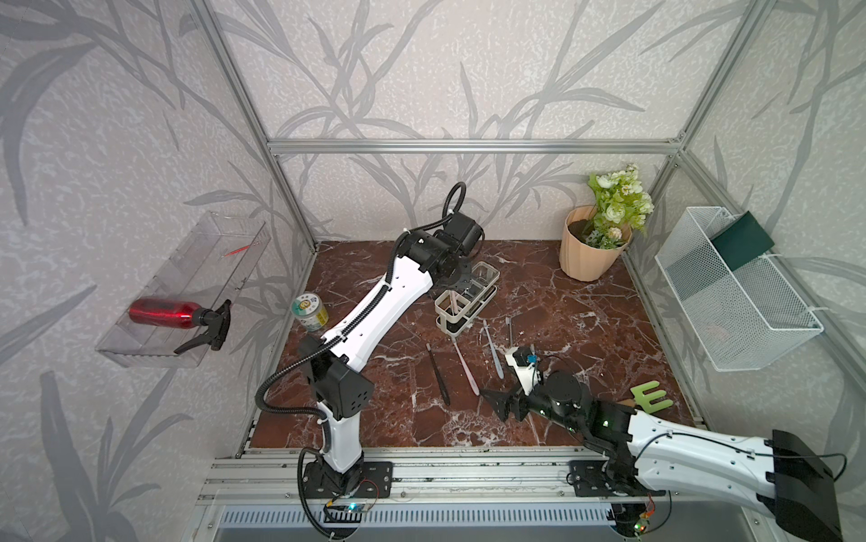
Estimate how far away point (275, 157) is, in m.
0.974
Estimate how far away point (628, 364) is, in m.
0.932
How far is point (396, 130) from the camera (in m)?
0.947
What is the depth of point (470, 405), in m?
0.863
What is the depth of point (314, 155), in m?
1.002
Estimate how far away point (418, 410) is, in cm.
85.5
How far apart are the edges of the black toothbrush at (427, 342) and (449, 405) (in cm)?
18.0
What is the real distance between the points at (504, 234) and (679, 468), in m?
0.853
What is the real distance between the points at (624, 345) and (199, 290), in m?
1.103
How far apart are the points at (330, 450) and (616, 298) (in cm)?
91.6
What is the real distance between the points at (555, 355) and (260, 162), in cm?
101.8
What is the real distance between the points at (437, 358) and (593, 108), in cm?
81.4
